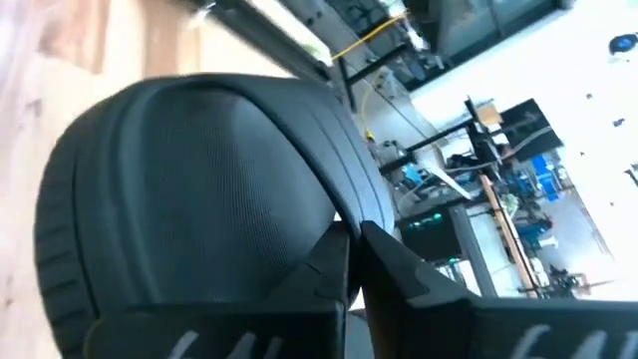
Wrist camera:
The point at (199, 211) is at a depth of 10.0 centimetres.
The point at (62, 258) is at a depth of 7.5 centimetres.
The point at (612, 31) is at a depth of 436.6 centimetres.
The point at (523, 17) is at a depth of 482.6 centimetres.
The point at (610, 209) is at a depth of 422.7 centimetres.
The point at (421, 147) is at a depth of 390.2 centimetres.
